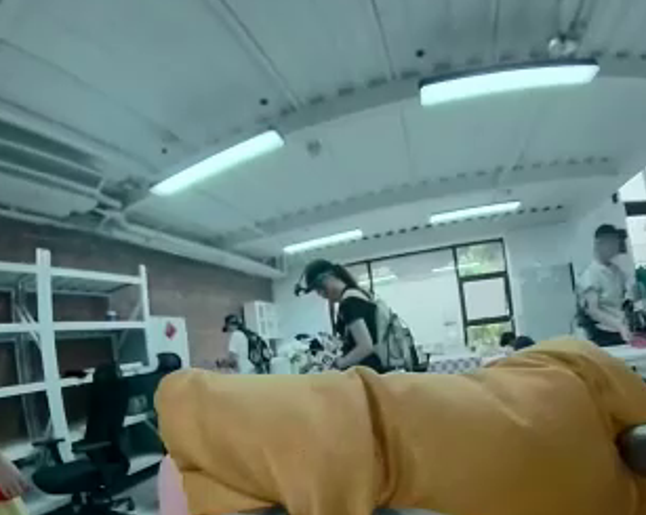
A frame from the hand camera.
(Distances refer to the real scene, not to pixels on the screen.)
**Question:** Distance from the point at <289, 162> to the point at <583, 316>? Round it.
**Answer:** around 300 centimetres

**Question:** Distance from the point at <150, 238> to the point at <472, 293>? Round it.
**Answer:** around 452 centimetres

**Question:** Distance from the point at <89, 179> to the point at <529, 143>? Round it.
**Answer:** around 420 centimetres

**Question:** Does the point at <89, 179> lie beyond 100 centimetres of the camera?
**Answer:** yes

**Question:** Relative to the camera, is the point at <583, 316> farther off than the point at <289, 162>?
**Answer:** no

